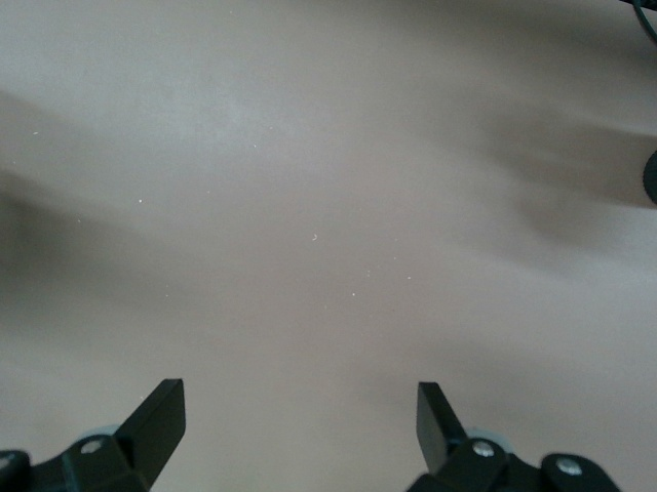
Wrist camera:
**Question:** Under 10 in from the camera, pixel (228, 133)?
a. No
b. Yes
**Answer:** a. No

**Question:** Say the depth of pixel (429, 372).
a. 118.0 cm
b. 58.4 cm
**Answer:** b. 58.4 cm

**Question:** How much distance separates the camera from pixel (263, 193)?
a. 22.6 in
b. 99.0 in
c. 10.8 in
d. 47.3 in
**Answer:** a. 22.6 in

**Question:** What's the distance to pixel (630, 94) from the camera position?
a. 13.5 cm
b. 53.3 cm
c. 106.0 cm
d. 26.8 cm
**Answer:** b. 53.3 cm

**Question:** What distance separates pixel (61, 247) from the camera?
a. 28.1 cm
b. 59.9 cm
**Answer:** b. 59.9 cm

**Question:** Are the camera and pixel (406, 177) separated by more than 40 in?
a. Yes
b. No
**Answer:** b. No

